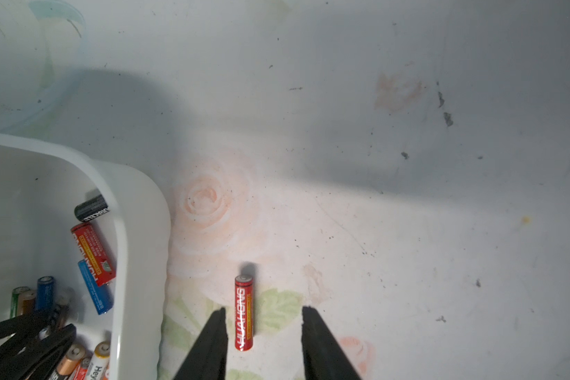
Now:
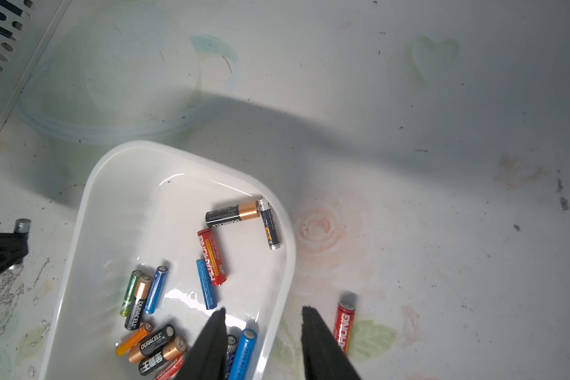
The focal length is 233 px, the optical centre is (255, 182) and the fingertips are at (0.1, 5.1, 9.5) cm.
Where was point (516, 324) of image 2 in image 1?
[418, 260]
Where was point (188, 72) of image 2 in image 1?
[34, 47]
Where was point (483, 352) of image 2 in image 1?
[391, 297]
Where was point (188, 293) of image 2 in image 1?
[78, 300]
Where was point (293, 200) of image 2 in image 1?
[172, 173]
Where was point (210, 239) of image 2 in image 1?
[86, 234]
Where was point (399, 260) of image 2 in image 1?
[293, 217]
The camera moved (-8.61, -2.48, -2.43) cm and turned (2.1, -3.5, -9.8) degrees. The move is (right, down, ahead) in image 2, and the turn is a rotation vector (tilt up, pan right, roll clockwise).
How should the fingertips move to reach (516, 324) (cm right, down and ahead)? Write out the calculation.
Same point in image 1: (418, 260)
Lens distortion: small
Without the rotation = (418, 260) rotated by (-2.1, 3.5, 9.8) degrees = (425, 303)
Disparity in x = 425 - 516 = -91 px
Pixels from centre = 425 - 255 = 170 px
Depth = (focal length · move right - pixels from centre · move ahead) / disparity = (233 · (-8.61) - 170 · (-2.43)) / (-91) = (-2006.13 - (-413.1)) / (-91) = -1593.03 / (-91) = 17.5 cm
Right of the camera ≈ 19.7 cm
Down from the camera ≈ 9.9 cm
Offset = (right, down, depth) - fingertips = (19.7, 9.9, 17.5) - (0.1, 5.1, 9.5) = (19.6, 4.8, 8.0) cm
Is that point where the fingertips would close? no
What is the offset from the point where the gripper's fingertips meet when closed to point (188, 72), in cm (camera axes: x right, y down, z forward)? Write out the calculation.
Same point in image 1: (34, 47)
Lens distortion: small
Without the rotation = (34, 47) rotated by (-2.1, 3.5, 9.8) degrees = (87, 33)
Disparity in x = 87 - 188 = -101 px
Pixels from centre = 87 - 255 = -168 px
Depth = (focal length · move right - pixels from centre · move ahead) / disparity = (233 · (-8.61) - (-168) · (-2.43)) / (-101) = (-2006.13 - 408.24) / (-101) = -2414.37 / (-101) = 23.9 cm
Right of the camera ≈ -6.9 cm
Down from the camera ≈ -10.6 cm
Offset = (right, down, depth) - fingertips = (-6.9, -10.6, 23.9) - (0.1, 5.1, 9.5) = (-7.0, -15.7, 14.4) cm
Is that point where the fingertips would close? no
